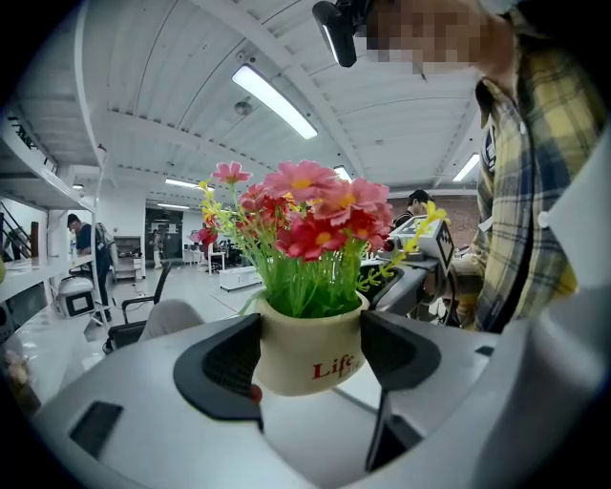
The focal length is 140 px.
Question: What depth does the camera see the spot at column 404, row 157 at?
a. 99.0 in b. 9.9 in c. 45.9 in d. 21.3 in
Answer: a. 99.0 in

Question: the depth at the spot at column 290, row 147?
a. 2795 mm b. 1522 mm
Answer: a. 2795 mm

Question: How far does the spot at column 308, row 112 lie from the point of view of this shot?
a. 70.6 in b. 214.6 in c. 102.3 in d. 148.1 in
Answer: a. 70.6 in

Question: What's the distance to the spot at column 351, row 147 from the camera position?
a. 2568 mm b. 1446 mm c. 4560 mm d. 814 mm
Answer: a. 2568 mm

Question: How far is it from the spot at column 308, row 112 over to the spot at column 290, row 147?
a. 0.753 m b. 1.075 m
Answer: b. 1.075 m

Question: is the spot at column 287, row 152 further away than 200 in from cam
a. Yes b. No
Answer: b. No

